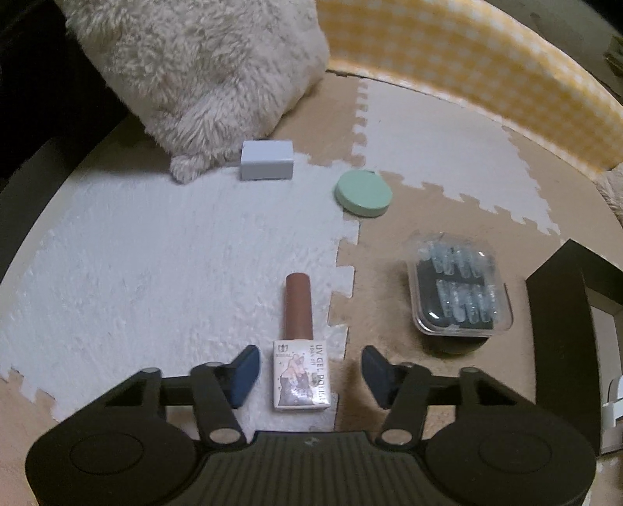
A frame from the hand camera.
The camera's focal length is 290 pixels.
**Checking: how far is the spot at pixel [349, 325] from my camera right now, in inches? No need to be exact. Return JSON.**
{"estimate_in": 8}

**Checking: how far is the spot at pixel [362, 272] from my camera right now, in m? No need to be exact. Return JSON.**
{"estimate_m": 0.21}

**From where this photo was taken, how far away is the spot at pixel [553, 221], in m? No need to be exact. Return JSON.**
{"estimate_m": 0.29}

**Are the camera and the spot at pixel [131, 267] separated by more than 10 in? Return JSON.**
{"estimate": false}

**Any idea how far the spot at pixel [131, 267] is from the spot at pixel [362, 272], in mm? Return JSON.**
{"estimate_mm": 179}

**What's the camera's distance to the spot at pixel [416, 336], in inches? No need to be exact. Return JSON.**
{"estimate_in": 8}

